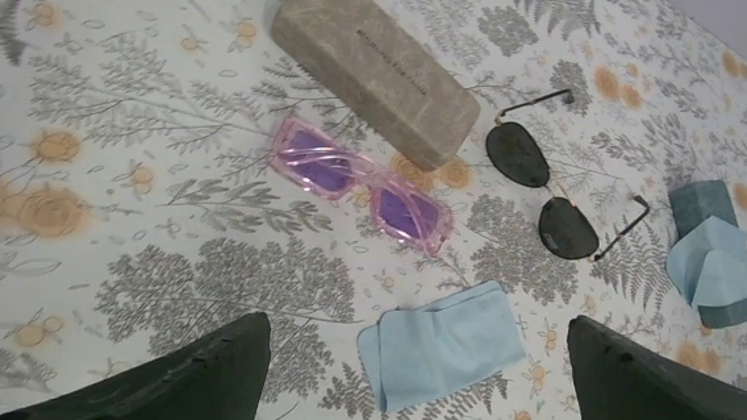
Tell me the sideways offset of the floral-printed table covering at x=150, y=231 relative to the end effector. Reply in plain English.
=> Measured sideways from the fingers, the position of the floral-printed table covering at x=150, y=231 is 16.2 centimeters to the left.
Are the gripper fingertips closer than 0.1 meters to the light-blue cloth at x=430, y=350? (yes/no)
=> no
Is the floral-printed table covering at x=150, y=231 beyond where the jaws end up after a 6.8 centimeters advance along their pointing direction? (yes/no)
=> yes
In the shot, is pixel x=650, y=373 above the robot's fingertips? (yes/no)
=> No.
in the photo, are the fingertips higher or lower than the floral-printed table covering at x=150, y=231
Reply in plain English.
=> The fingertips are lower in the photo.
